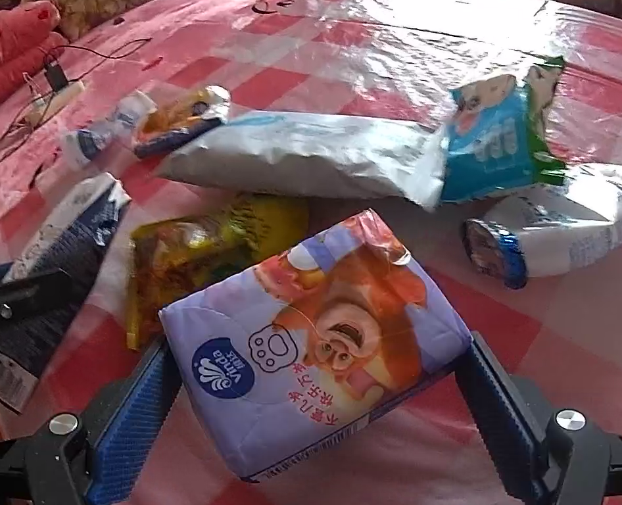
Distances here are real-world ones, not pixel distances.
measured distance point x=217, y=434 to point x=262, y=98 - 0.263 m
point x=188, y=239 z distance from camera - 0.167 m
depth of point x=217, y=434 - 0.089 m
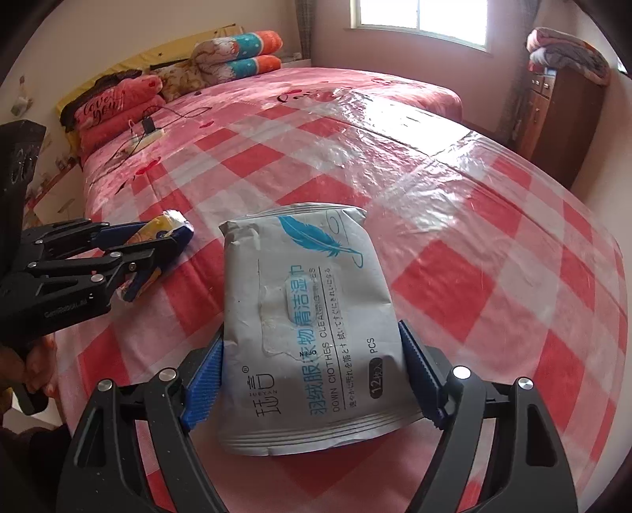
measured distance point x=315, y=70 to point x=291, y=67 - 0.888 m
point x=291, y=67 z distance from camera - 1.883 m
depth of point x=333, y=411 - 0.080 m
